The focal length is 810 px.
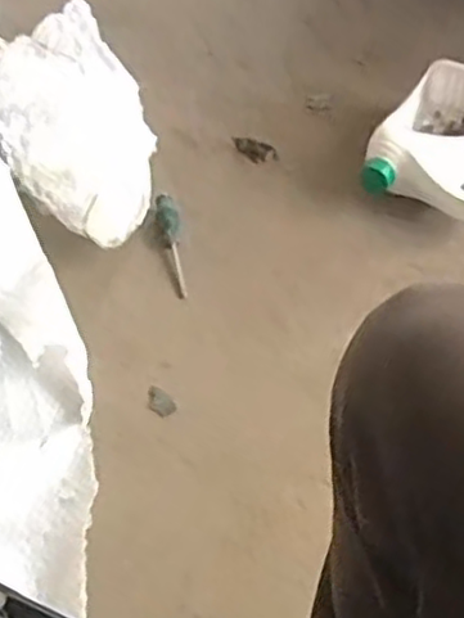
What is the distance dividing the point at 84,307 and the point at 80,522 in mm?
315

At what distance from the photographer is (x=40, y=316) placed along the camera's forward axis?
0.98 metres

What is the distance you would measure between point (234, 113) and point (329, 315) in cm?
48.2

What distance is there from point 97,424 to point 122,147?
481mm

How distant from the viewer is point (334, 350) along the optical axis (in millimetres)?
1002

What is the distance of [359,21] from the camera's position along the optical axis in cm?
158.9

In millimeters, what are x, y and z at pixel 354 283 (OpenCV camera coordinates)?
(164, -34, 1092)

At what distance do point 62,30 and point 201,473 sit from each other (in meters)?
0.94

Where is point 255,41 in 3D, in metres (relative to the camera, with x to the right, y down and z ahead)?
(0.044, -0.508, 1.572)

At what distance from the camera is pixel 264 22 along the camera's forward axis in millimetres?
1651

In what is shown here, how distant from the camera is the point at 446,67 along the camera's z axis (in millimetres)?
1306

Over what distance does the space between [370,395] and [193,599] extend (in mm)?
485

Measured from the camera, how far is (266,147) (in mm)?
1300

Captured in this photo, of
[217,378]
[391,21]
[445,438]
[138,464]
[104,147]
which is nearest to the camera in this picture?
[445,438]

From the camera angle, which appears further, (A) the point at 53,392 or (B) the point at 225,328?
(B) the point at 225,328

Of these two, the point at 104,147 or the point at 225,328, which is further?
the point at 104,147

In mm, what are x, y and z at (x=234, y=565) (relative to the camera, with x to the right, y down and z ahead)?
(2, 250, 777)

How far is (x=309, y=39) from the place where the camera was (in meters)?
1.56

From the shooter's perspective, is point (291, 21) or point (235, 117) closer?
point (235, 117)

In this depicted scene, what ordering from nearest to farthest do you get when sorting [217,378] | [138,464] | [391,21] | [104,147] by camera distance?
[138,464] < [217,378] < [104,147] < [391,21]

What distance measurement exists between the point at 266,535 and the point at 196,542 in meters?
0.07

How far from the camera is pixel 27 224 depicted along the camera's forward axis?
1102 mm

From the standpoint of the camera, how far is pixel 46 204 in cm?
111.5
